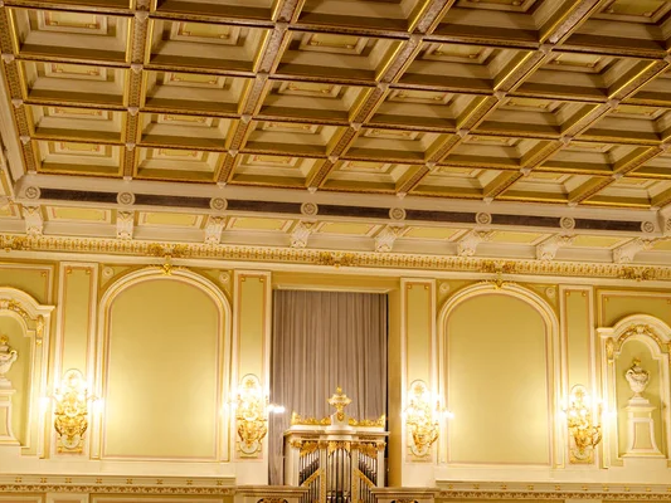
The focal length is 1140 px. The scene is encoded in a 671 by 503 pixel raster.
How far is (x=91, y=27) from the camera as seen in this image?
1131 cm

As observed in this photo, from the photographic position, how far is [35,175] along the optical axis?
50.1 ft

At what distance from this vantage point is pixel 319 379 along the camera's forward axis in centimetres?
1972

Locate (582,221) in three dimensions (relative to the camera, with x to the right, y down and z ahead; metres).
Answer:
(3.62, -0.43, 16.76)

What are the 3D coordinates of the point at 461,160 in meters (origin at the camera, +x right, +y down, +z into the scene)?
(1.62, -1.18, 14.71)

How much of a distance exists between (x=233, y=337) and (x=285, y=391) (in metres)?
2.03

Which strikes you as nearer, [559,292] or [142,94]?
[142,94]

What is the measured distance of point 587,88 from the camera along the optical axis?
12248 mm

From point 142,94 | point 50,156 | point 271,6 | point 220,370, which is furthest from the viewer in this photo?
point 220,370

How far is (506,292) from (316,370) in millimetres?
3537

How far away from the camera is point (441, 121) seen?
1336 centimetres

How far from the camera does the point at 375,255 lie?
18.4m

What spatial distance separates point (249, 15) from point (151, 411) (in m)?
8.61

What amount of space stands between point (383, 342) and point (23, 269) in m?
6.24

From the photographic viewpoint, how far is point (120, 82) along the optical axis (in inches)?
499

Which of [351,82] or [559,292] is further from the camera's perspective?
[559,292]

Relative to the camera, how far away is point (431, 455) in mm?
18126

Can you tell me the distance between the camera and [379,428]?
18.1 metres

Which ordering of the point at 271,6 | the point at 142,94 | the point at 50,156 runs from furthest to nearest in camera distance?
the point at 50,156
the point at 142,94
the point at 271,6

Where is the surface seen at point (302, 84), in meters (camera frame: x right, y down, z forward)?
(-0.37, -1.88, 12.84)

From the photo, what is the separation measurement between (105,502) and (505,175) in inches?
296

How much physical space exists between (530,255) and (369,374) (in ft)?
11.6

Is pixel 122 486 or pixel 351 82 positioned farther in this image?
pixel 122 486
